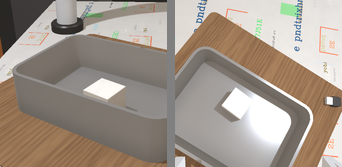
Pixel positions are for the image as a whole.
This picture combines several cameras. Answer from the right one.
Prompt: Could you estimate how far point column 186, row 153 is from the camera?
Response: Approximately 32.1 centimetres.

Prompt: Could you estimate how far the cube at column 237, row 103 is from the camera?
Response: Approximately 37.8 centimetres.

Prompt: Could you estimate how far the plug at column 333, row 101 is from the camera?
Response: Approximately 45.5 centimetres.

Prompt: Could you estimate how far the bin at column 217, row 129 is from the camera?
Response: Approximately 40.7 centimetres.

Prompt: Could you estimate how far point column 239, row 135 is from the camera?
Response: Approximately 41.2 centimetres.

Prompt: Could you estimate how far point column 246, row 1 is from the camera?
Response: Approximately 50.5 centimetres.

